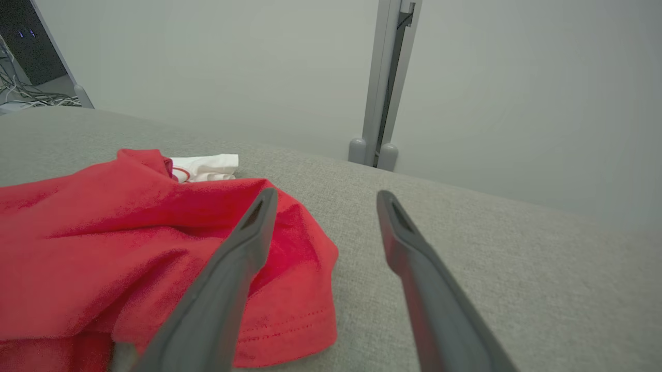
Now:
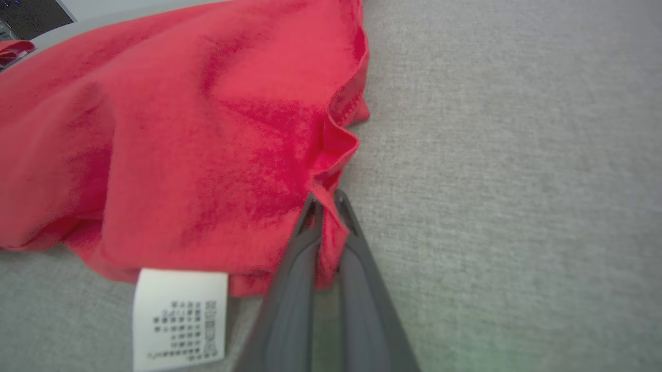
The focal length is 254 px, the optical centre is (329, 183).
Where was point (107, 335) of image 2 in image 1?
out of view
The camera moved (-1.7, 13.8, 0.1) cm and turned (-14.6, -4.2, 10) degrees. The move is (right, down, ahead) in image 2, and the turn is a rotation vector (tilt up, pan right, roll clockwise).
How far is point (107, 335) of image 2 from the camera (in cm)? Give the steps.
In image 1: out of view, so can't triangulate
Depth by eye ≈ 8.9 cm
